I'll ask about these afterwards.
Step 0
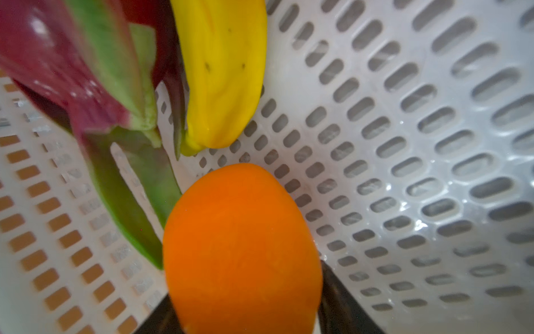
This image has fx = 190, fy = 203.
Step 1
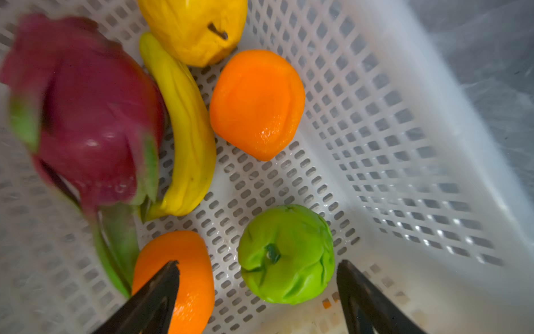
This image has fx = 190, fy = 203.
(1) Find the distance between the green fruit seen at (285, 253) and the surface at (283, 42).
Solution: 142 mm.
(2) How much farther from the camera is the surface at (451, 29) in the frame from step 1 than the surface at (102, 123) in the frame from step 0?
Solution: 114 mm.
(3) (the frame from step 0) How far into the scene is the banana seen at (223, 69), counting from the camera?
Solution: 67 mm.
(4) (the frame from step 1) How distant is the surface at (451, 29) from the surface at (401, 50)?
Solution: 176 mm.
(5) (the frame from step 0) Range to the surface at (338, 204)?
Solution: 97 mm.
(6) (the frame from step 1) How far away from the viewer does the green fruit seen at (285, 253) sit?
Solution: 133 mm.
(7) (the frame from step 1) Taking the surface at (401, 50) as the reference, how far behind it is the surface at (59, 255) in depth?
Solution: 46 mm.
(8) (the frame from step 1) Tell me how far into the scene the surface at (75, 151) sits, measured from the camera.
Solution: 108 mm.
